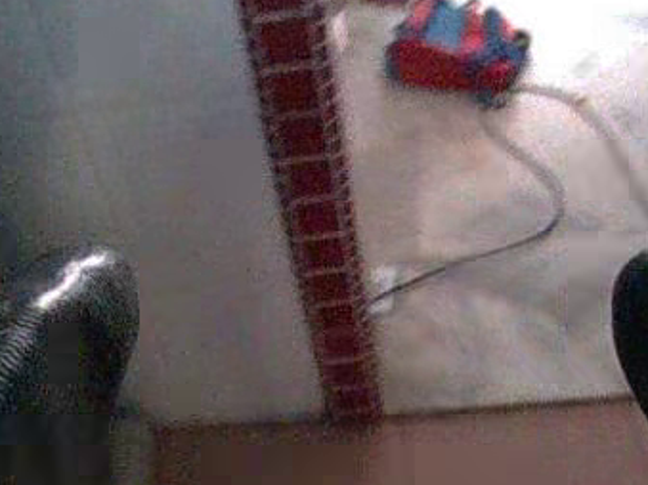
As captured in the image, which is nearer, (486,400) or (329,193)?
(329,193)

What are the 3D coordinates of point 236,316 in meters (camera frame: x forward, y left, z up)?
(0.866, 0.096, -0.080)

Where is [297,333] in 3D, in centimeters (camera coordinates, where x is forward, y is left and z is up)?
(88.2, 3.0, -10.1)

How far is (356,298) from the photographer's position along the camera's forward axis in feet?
2.756

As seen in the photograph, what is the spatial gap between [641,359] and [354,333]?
2.561 feet

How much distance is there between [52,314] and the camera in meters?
0.077

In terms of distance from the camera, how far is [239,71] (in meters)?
0.660

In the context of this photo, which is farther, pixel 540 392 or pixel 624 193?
pixel 624 193

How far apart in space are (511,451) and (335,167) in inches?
16.24

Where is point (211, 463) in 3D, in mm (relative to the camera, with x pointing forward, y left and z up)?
(937, 134, -262)

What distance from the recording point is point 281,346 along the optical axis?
0.895 m

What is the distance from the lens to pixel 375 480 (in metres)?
0.898

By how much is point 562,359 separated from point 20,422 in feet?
3.245

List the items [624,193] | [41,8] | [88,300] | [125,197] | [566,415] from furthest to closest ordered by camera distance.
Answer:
[624,193] → [566,415] → [125,197] → [41,8] → [88,300]

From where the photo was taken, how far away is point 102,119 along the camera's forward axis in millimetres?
691

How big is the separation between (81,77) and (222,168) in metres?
0.150

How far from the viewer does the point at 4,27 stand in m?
0.625

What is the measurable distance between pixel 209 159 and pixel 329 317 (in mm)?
236

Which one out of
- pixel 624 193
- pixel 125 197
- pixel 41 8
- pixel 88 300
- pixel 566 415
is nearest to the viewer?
pixel 88 300

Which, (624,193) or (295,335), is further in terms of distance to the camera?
(624,193)

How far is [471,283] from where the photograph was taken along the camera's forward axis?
1111 millimetres

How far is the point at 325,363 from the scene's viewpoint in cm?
90.2

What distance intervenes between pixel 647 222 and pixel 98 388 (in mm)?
1189
